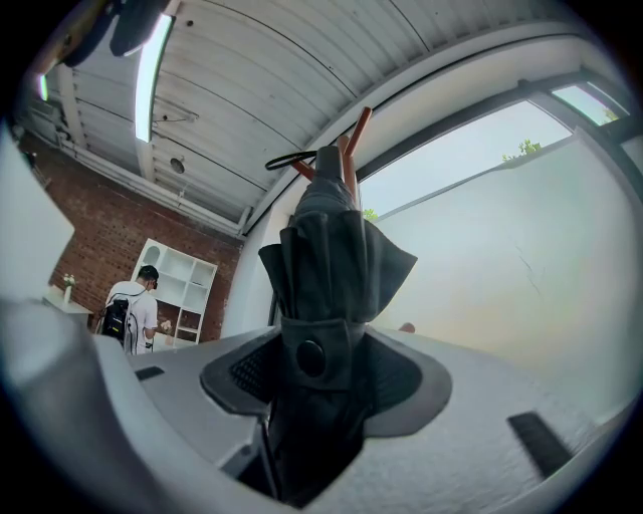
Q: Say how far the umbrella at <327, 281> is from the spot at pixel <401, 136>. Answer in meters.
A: 1.38 m
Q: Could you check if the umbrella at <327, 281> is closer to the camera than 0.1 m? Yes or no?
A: yes
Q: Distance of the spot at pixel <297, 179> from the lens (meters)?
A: 1.48 m
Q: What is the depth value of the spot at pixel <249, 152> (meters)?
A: 1.44 m
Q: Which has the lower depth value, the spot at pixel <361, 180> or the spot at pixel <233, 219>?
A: the spot at pixel <361, 180>
